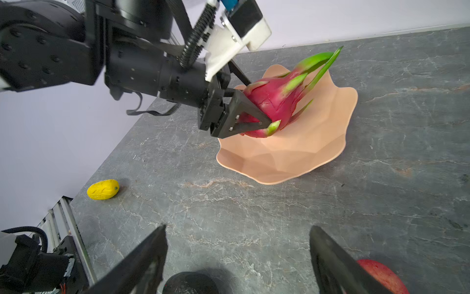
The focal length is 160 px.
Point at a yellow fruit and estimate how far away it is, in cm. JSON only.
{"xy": [103, 189], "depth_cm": 43.7}
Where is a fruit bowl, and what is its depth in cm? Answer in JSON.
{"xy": [275, 158], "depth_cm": 30.4}
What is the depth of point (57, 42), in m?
0.141
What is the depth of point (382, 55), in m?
0.340
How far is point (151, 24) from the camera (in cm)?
16.4
